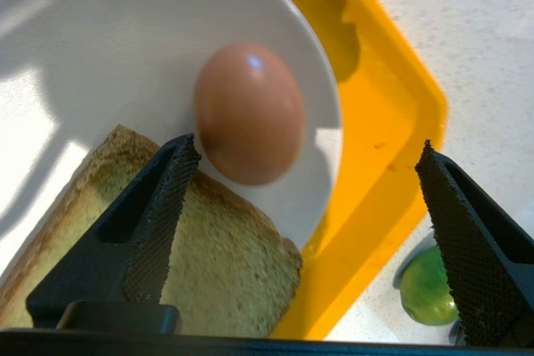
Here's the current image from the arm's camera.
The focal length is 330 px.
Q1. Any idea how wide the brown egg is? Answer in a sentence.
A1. I'd say 1.9 in.

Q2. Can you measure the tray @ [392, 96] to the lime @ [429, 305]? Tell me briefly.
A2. Close to 8.1 in.

